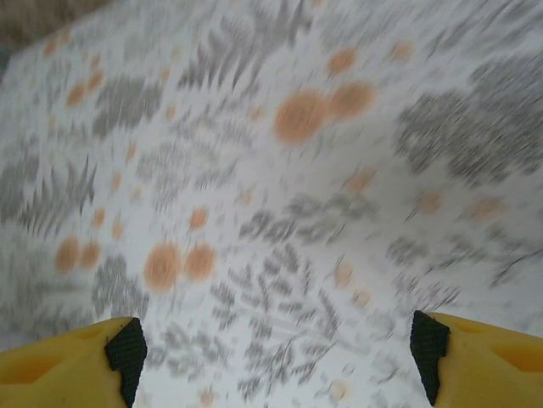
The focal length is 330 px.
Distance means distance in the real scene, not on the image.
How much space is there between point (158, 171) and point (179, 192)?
0.04 meters

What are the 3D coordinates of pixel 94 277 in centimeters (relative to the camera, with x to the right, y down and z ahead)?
(-17.8, 7.3, 32.5)

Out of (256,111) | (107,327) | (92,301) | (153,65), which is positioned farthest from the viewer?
(153,65)

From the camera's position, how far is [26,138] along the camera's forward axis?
1.618ft

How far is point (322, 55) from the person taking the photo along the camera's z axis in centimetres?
27.5

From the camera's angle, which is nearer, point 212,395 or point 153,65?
point 212,395

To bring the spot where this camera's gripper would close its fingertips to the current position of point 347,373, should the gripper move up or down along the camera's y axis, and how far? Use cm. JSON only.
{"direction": "down", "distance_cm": 6.4}

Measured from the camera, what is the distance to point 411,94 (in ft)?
0.75

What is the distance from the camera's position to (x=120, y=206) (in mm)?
340

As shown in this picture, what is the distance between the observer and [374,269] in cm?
20.5

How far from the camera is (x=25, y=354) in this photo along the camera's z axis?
69 mm

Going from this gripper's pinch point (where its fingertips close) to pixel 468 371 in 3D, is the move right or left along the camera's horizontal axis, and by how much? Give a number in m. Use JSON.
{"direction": "right", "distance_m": 0.039}

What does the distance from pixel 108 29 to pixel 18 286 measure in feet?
1.20

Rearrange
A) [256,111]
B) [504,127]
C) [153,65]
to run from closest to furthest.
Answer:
[504,127] → [256,111] → [153,65]

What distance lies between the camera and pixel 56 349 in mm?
70

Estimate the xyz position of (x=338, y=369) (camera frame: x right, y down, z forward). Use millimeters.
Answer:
(38, 99, 197)

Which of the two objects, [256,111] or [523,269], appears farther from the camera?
[256,111]

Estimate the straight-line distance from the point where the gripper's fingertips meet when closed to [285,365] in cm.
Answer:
13.7

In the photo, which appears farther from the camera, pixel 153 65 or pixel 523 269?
pixel 153 65

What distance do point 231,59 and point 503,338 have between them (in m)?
0.32

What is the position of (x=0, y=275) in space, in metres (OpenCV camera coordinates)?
(-0.343, 0.090, 0.411)

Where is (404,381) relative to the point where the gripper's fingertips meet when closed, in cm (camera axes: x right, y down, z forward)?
(7.0, 6.1, 8.6)

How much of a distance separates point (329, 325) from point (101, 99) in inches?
15.60

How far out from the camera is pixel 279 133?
0.889ft

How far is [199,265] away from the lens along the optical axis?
269mm

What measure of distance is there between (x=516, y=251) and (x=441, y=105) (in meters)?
0.10

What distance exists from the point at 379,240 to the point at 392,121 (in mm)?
83
